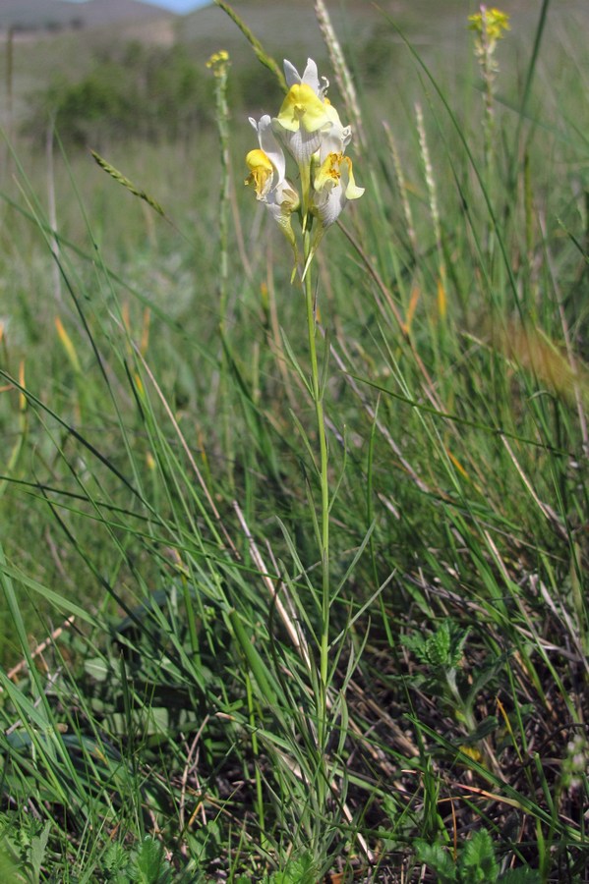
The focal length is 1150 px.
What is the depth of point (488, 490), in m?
0.564
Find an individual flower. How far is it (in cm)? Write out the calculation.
Location: (271, 177)
Edge pixels: (252, 117), (295, 251)
Size in the image = √((295 - 252)² + (251 - 117)²) = 141 px
True size ≈ 5.2 cm
Depth = focal length × true size / size in the image = 1150 × 5.2 / 141 = 42.4 cm
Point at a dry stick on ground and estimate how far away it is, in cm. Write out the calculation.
Location: (298, 647)
Edge pixels: (236, 503), (369, 859)
Size in the image = √((369 - 236)² + (859 - 503)²) = 380 px
True size ≈ 15.4 cm
Depth = focal length × true size / size in the image = 1150 × 15.4 / 380 = 46.6 cm
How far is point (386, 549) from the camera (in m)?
0.553
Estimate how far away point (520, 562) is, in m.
0.545
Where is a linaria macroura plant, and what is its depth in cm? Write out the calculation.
Location: (317, 212)
Edge pixels: (311, 59), (323, 784)
Size in the image = √((323 - 311)² + (784 - 59)²) = 725 px
True size ≈ 26.1 cm
Depth = focal length × true size / size in the image = 1150 × 26.1 / 725 = 41.4 cm
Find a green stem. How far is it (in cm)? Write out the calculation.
Location: (323, 501)
Edge pixels: (308, 230), (323, 748)
Size in the image = √((323 - 308)² + (748 - 230)²) = 518 px
True size ≈ 18.4 cm
Depth = focal length × true size / size in the image = 1150 × 18.4 / 518 = 40.8 cm
